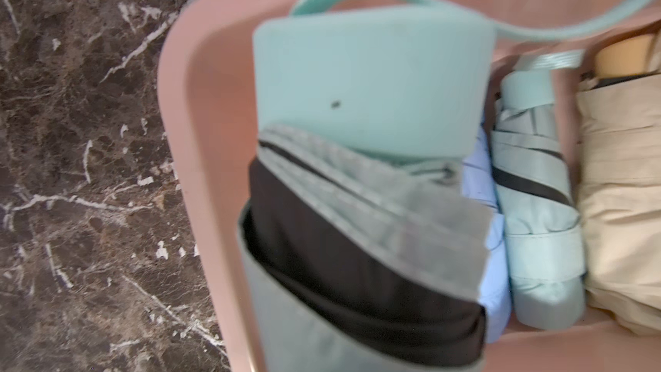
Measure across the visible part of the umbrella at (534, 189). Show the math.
True span ≈ 4.5 cm
Edges: (497, 190), (570, 189)
Apparent span = sqrt((570 - 497)^2 + (190 - 189)^2) = 73 px
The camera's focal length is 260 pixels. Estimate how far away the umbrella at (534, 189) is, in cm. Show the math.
Depth = focal length * true span / apparent span = 260 * 4.5 / 73 = 16.0 cm
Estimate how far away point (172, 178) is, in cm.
25.9
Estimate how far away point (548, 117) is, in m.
0.16
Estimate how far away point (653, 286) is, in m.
0.15
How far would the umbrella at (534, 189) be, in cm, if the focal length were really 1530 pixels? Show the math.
Depth = focal length * true span / apparent span = 1530 * 4.5 / 73 = 94.3 cm
